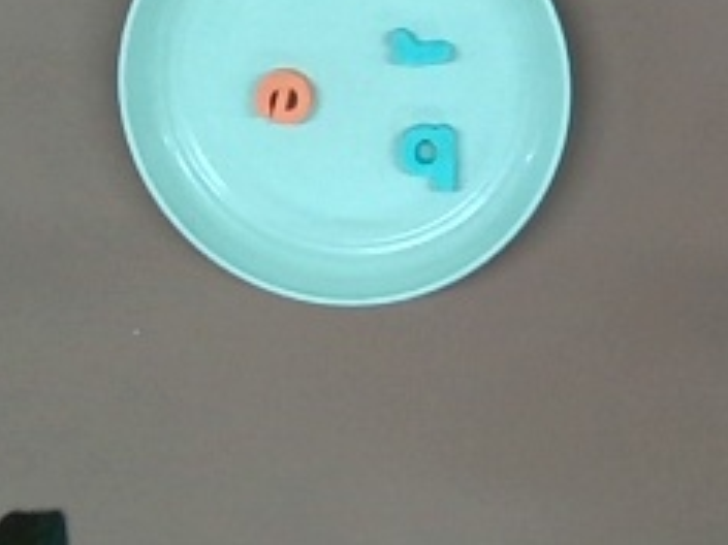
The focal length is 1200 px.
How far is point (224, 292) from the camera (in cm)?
57.8
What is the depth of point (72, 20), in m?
0.547
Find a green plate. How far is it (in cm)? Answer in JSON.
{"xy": [326, 239], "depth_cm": 56.2}
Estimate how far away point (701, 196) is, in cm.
56.2
